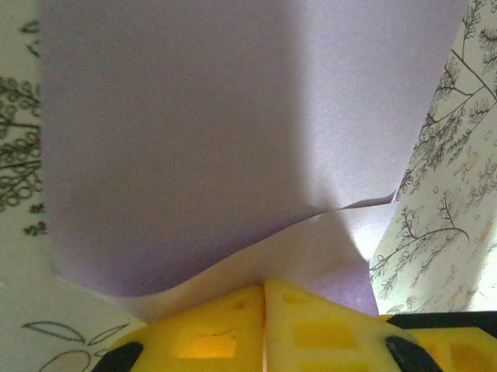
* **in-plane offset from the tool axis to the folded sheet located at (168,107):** Left: 16 millimeters and up: 54 millimeters.
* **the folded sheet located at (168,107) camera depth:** 59 millimeters.
